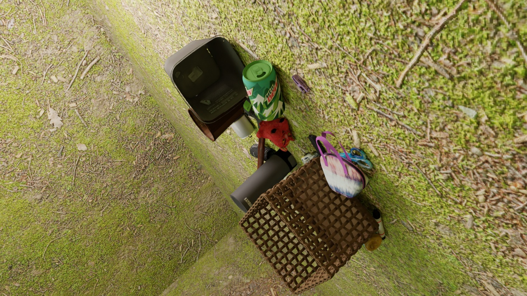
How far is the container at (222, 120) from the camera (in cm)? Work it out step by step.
Opposite edges: (188, 110), (246, 98)
Real size ~ 19.3 cm
Size in pixels = sqrt((246 - 188)**2 + (110 - 98)**2) = 59 px
Focal length ~ 380 px
Depth = focal length * real size / size in pixels = 380 * 19.3 / 59 = 124.3 cm
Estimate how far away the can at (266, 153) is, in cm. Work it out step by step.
Opposite edges: (251, 146), (273, 154)
Real size ~ 8.8 cm
Size in pixels = sqrt((273 - 251)**2 + (154 - 146)**2) = 23 px
Depth = focal length * real size / size in pixels = 380 * 8.8 / 23 = 145.4 cm
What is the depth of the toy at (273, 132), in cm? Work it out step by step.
Opposite edges: (256, 134), (292, 134)
Real size ~ 10.9 cm
Size in pixels = 292 - 256 = 36 px
Depth = focal length * real size / size in pixels = 380 * 10.9 / 36 = 115.1 cm
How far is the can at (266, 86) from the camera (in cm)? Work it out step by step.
Opposite edges: (254, 61), (272, 120)
Real size ~ 15.6 cm
Size in pixels = sqrt((272 - 254)**2 + (120 - 61)**2) = 62 px
Depth = focal length * real size / size in pixels = 380 * 15.6 / 62 = 95.6 cm
